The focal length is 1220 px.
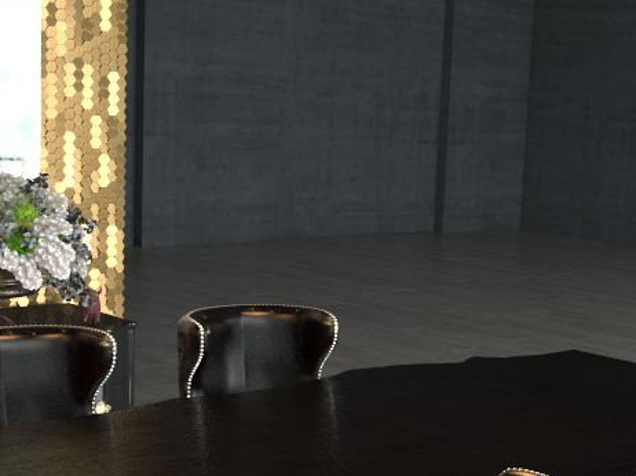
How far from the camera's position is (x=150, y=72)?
13.8 m

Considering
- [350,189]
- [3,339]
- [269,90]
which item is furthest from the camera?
[350,189]

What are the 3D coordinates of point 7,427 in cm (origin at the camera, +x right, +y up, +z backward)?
(-74, -46, -301)

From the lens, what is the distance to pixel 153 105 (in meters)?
13.8

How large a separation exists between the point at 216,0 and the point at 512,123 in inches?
210

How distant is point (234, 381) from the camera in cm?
375

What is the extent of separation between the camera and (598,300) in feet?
37.3

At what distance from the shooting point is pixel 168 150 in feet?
46.0

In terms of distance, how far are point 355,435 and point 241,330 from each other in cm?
85

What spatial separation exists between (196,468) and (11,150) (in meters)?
3.26

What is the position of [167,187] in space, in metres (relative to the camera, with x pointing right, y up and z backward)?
(-1.67, 0.56, -14.05)

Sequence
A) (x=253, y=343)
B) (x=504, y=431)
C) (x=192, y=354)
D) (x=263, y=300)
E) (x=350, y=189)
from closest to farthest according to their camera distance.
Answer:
(x=504, y=431) < (x=192, y=354) < (x=253, y=343) < (x=263, y=300) < (x=350, y=189)

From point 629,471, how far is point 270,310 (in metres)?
1.40

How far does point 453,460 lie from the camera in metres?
2.82

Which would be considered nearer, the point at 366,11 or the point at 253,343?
the point at 253,343

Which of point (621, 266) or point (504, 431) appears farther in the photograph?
point (621, 266)

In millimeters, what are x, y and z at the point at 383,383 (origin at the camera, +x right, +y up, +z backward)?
(192, -428, -3586)

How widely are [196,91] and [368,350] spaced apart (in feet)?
20.5

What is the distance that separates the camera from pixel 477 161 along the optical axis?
1726cm

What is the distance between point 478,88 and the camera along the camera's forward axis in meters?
17.1

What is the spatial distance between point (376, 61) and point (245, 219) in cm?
293

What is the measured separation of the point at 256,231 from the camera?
587 inches

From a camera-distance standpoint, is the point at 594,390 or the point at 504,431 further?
the point at 594,390
